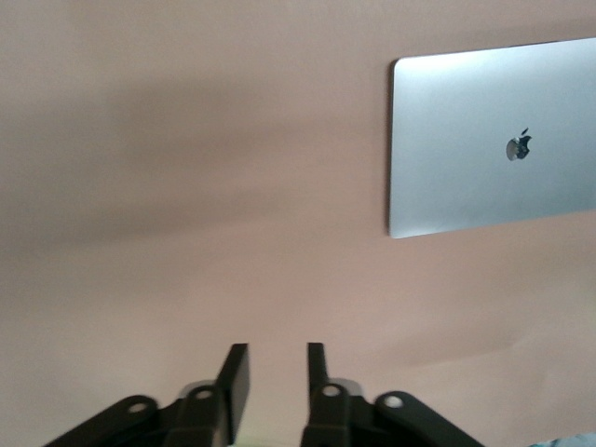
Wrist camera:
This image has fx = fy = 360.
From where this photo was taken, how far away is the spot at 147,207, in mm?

409

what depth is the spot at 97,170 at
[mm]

382

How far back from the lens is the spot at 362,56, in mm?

362

